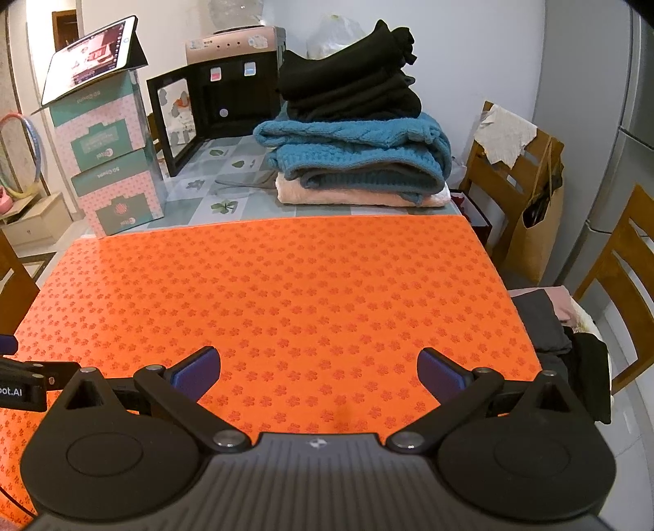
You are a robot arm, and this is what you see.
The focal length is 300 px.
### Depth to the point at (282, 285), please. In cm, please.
Roughly 40cm from the viewpoint.

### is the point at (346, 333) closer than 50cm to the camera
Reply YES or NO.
YES

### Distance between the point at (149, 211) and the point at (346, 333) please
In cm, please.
approx 45cm

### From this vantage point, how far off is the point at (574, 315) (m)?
It's about 0.65m away.

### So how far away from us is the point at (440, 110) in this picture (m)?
It's roughly 0.99m from the lens.

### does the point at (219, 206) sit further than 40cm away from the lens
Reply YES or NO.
YES

